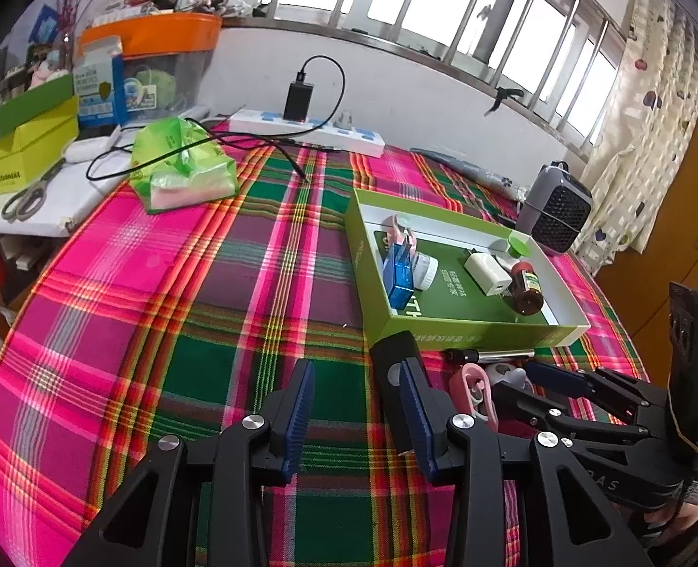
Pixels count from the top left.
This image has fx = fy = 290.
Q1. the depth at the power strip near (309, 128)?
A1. 0.398 meters.

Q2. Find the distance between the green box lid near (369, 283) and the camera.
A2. 0.188 meters.

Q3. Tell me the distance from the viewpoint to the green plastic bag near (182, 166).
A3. 0.200 meters.

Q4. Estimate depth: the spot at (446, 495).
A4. 0.118 meters.

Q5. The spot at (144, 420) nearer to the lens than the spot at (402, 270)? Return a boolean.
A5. True

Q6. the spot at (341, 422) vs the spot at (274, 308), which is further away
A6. The spot at (274, 308).

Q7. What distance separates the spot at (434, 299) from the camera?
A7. 0.223 meters.

